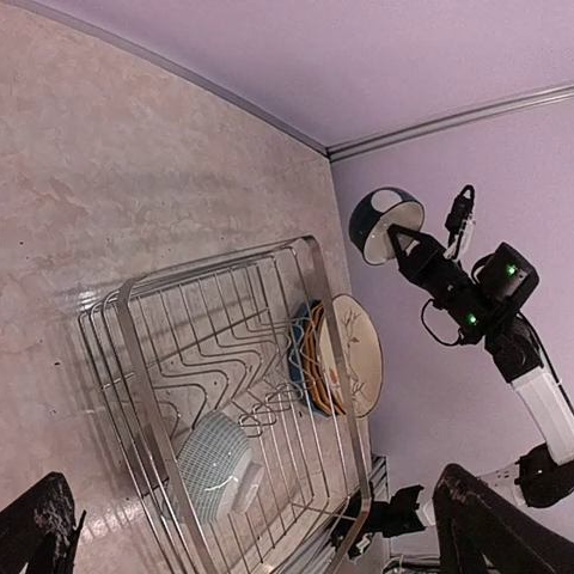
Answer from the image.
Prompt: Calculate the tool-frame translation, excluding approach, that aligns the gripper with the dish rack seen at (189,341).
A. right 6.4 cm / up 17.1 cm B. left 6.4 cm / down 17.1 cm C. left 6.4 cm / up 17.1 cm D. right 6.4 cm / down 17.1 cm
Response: B

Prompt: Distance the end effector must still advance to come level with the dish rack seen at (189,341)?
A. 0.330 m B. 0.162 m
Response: A

